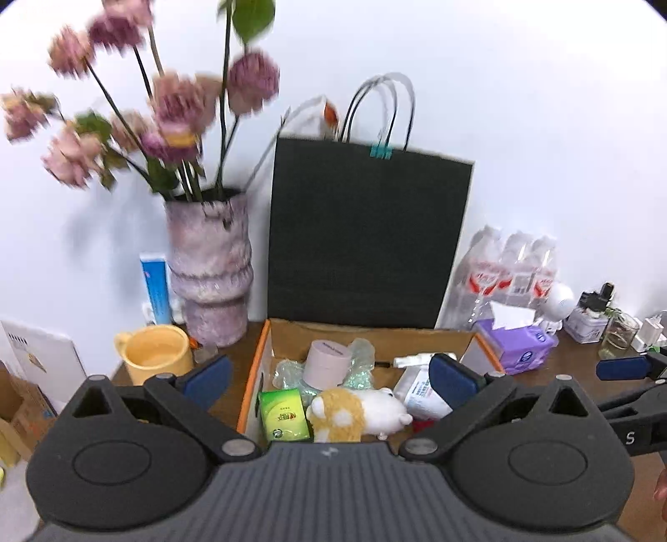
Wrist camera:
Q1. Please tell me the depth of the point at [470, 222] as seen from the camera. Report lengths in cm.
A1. Looks like 51.7 cm.

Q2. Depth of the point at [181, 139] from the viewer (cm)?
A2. Somewhere near 25.6 cm.

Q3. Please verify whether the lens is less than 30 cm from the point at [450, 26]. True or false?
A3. false

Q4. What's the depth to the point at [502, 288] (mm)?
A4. Depth: 520 mm.

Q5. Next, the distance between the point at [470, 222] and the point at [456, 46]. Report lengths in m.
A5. Just about 0.318 m.

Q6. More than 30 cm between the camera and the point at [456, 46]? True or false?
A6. true

